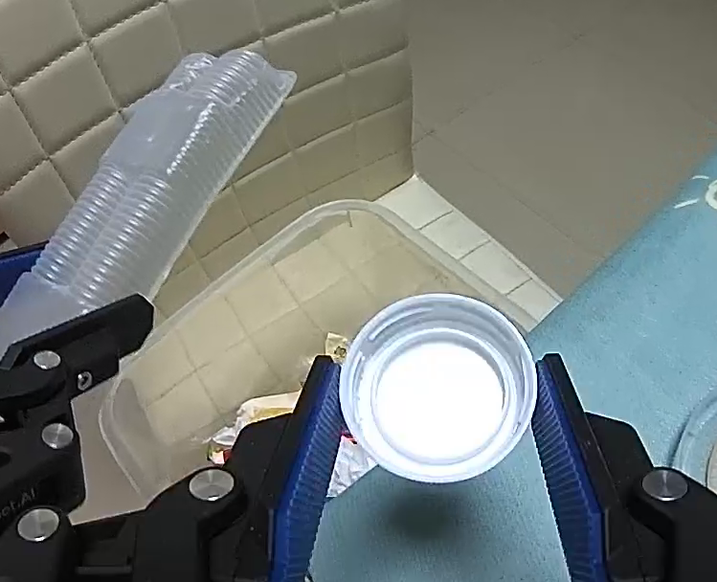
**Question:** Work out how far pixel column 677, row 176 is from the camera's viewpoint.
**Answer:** 117.9 centimeters

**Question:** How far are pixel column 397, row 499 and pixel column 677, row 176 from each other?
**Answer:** 125.4 centimeters

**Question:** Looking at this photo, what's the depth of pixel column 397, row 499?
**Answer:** 19.4 centimeters

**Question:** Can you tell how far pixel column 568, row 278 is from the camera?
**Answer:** 109.6 centimeters

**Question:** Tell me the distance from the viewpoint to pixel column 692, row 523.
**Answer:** 6.5 centimeters

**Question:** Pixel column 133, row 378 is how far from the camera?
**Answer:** 40.3 centimeters

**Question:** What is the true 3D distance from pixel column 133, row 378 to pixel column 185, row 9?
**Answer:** 26.7 centimeters

